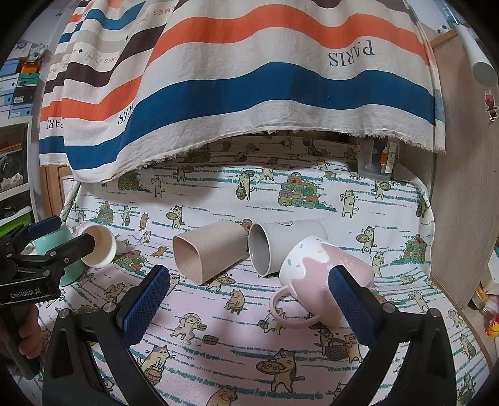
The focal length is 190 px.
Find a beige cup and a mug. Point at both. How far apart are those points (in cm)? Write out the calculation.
Beige cup: pixel (205, 251), depth: about 24.8 cm
Mug: pixel (304, 275), depth: about 19.0 cm
Offset in the image plane: about 11.8 cm
Depth offset = 24.8 - 19.0 = 5.8 cm
Total distance = sqrt(offset in the image plane^2 + depth offset^2) = sqrt(11.8^2 + 5.8^2) = 13.1 cm
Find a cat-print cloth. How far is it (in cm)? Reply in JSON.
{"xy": [212, 346], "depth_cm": 15.9}
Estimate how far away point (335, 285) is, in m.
0.097
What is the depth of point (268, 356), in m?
0.149
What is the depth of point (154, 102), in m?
0.237
